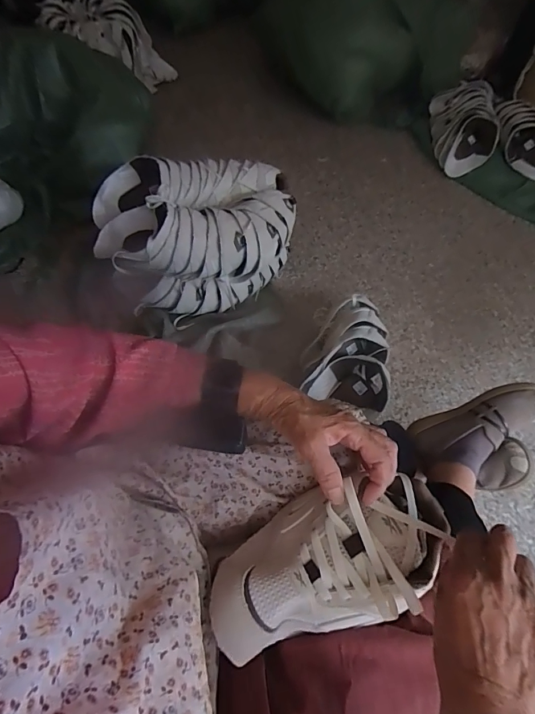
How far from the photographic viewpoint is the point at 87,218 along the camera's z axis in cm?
121.6

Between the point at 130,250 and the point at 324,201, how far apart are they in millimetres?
700

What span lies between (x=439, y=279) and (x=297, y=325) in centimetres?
44.7

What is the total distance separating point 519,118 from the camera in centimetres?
133.1

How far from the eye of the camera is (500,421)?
2.201 feet

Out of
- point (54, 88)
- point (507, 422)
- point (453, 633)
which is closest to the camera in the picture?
point (453, 633)

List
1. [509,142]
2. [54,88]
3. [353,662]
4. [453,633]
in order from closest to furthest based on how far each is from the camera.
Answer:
[453,633], [353,662], [54,88], [509,142]

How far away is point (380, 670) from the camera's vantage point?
1.127 feet

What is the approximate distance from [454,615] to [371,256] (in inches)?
39.78

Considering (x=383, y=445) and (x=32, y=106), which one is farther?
(x=32, y=106)

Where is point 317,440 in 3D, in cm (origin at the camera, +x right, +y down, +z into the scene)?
(4.5, 7.5, 35.5)

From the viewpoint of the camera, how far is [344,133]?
150.7 centimetres

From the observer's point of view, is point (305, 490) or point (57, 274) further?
point (57, 274)

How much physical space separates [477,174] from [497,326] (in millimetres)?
641

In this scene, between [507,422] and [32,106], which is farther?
[32,106]

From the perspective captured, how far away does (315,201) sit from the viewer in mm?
1287

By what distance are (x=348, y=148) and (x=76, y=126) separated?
954 millimetres

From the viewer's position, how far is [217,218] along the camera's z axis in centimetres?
86.0

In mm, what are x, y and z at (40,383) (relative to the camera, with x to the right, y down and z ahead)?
(-185, 21, 326)

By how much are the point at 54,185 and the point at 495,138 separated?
151.6 cm

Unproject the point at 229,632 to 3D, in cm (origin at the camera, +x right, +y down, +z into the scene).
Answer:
(-3.1, 22.9, 34.2)

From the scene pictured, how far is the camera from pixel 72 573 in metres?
0.252

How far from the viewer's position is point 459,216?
1226 millimetres
